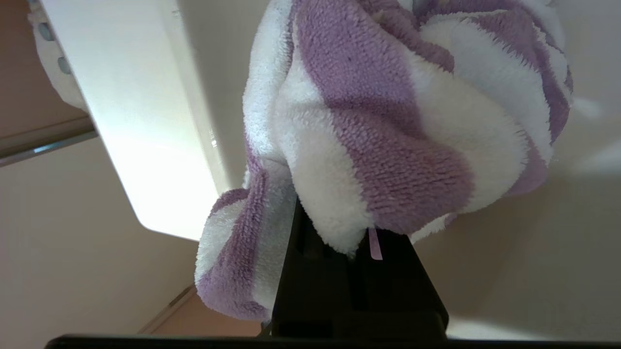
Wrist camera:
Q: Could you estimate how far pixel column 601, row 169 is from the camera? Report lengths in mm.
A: 189 millimetres
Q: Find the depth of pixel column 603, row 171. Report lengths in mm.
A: 188 millimetres
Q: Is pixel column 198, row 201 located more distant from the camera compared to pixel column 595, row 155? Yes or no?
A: yes
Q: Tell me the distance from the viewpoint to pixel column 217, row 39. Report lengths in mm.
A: 186 millimetres
